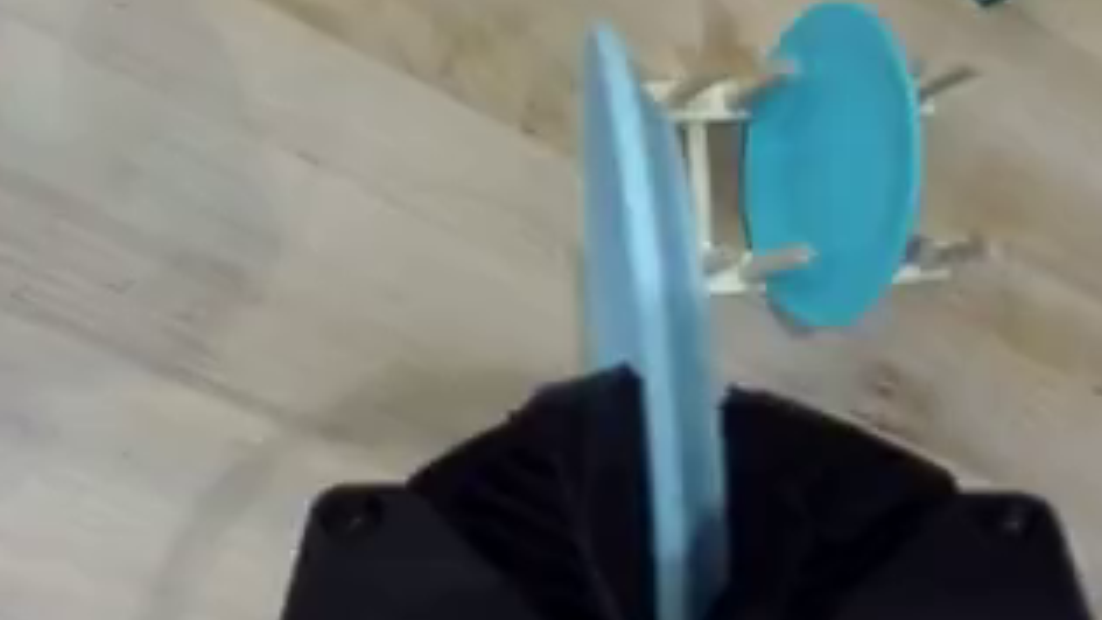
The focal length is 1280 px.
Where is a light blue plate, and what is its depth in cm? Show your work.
Pixel: (830, 162)
Edge pixels: (832, 5), (832, 327)
Span in pixels = 327 - 5 = 322 px
True span: about 11.2 cm
Depth = focal length * true span / span in pixels = 1280 * 11.2 / 322 = 44.5 cm
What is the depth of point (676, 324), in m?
0.170
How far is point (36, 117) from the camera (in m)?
0.442
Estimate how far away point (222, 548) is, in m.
0.452
